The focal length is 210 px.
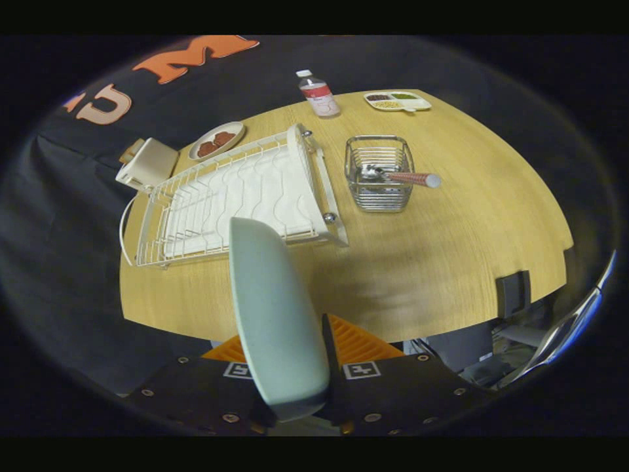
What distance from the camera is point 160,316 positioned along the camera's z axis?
373 millimetres

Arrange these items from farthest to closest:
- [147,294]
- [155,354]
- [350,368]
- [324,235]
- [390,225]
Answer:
[155,354], [147,294], [390,225], [324,235], [350,368]

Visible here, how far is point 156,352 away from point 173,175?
0.966 m

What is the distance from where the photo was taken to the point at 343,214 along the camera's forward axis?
32.8 centimetres

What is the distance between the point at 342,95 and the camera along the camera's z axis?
41.8 centimetres

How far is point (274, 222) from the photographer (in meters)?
0.360

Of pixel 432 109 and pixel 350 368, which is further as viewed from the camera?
pixel 432 109

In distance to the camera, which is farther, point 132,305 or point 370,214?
point 132,305

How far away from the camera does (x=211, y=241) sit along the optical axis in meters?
0.387

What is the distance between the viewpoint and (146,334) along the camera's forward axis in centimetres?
67.8

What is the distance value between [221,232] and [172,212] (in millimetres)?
209

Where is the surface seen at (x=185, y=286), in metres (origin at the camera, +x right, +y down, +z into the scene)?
(-0.266, 0.119, 0.374)

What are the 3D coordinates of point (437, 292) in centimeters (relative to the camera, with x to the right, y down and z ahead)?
(16.9, 8.5, 24.8)

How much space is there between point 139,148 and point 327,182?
590mm

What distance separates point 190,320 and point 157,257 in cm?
21.0

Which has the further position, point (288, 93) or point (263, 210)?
point (288, 93)

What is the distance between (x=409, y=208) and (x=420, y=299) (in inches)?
5.90

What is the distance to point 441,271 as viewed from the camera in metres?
0.255

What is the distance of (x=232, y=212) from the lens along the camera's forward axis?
393 millimetres

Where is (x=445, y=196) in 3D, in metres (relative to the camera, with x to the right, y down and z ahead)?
(0.203, -0.072, 0.283)

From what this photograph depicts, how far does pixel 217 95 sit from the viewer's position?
498 mm

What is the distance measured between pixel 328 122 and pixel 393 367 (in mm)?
482

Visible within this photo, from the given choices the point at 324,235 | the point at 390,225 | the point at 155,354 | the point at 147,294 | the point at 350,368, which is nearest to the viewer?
the point at 350,368
